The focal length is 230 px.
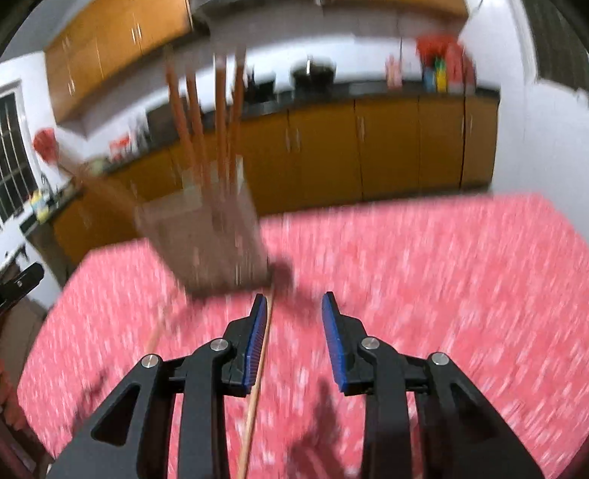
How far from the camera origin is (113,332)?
0.867 feet

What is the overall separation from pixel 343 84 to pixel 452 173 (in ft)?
3.442

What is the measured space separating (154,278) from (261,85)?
133.3 cm

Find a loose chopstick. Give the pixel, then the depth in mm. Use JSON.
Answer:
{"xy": [253, 404], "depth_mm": 174}

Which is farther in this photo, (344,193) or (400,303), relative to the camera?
(344,193)

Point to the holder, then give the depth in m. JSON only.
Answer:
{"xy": [213, 245], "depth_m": 0.246}

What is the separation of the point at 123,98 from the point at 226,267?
2308mm

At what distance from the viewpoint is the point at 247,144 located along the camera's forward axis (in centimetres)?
126.3

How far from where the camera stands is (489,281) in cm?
21.8

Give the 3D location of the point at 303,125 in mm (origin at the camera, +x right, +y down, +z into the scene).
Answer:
(51, -640, 1205)

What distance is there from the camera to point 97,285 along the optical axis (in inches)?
14.44

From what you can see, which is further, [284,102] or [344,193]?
[344,193]

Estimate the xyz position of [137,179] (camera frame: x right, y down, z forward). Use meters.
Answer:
(-1.100, -0.422, 1.336)

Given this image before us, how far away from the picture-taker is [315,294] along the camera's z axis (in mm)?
273

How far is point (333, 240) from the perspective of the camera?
1.137 feet

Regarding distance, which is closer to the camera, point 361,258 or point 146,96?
point 361,258

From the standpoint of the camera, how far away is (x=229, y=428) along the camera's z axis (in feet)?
0.511

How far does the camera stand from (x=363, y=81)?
1468mm

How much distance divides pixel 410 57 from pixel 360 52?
43.9 centimetres
